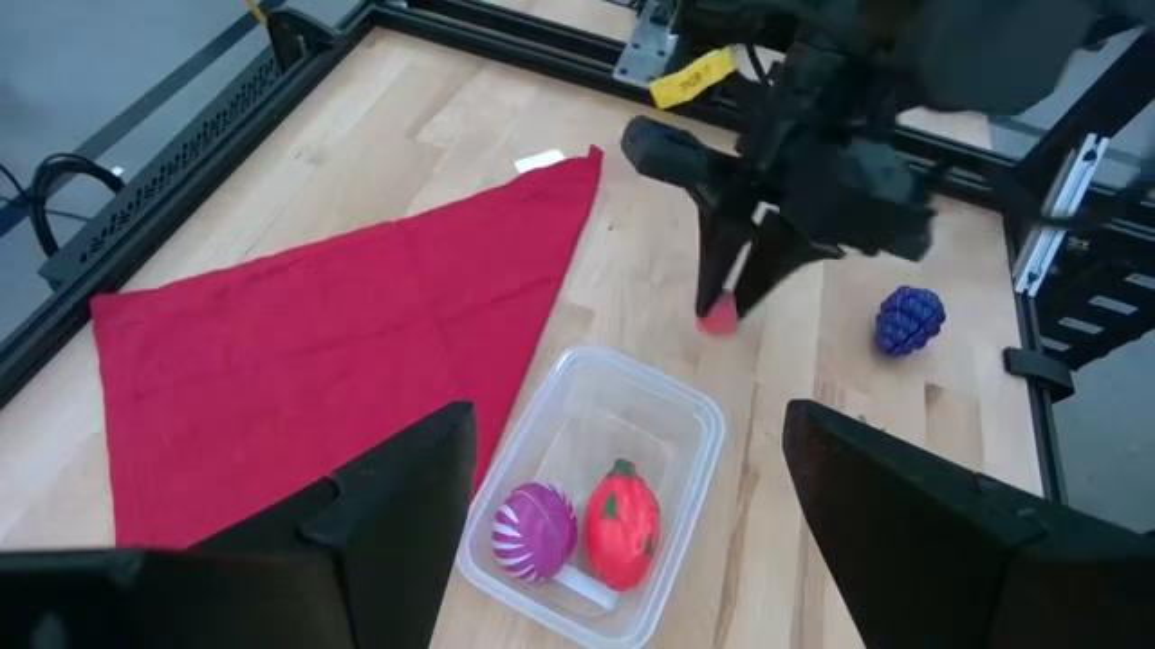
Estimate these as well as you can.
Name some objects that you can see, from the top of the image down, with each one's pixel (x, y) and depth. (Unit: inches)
dark blue ball: [910, 318]; 18.7 in
red cloth: [231, 392]; 15.9 in
clear plastic container: [594, 406]; 17.2 in
red toy fruit: [621, 523]; 13.7 in
purple striped ball: [535, 532]; 13.3 in

